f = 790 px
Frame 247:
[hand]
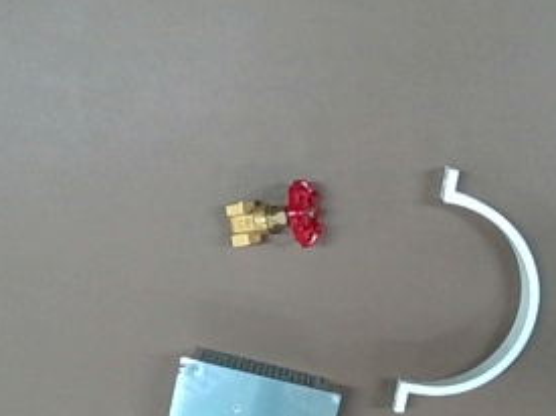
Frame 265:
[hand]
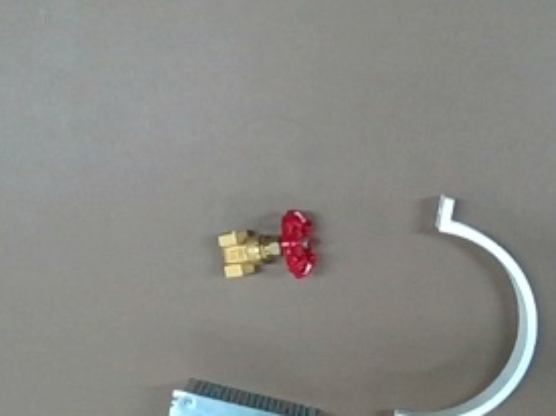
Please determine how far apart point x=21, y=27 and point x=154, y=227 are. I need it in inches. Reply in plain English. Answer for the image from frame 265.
The real-world distance between point x=21, y=27 and point x=154, y=227 is approximately 7.4in.
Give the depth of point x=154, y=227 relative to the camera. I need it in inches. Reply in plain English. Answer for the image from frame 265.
Seen from the camera, point x=154, y=227 lies at a depth of 24.7in.
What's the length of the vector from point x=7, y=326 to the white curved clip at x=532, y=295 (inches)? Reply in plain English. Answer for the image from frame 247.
The vector from point x=7, y=326 to the white curved clip at x=532, y=295 has a length of 17.0in.
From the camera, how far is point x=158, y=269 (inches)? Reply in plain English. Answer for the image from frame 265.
In camera coordinates, point x=158, y=269 has a depth of 24.8in.
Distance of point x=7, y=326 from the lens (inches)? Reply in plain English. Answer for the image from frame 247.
Point x=7, y=326 sits 25.8in from the camera.
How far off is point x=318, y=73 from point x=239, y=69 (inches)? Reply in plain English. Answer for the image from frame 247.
Point x=239, y=69 and point x=318, y=73 are 2.4in apart.
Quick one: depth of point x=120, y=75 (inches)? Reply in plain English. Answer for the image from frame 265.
From where the picture was taken, point x=120, y=75 is about 24.4in away.
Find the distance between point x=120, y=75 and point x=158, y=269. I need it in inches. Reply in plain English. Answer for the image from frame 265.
The estimated distance from point x=158, y=269 to point x=120, y=75 is 6.2in.
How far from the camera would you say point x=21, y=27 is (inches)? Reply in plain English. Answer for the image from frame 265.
The z-distance from the camera to point x=21, y=27 is 24.5in.
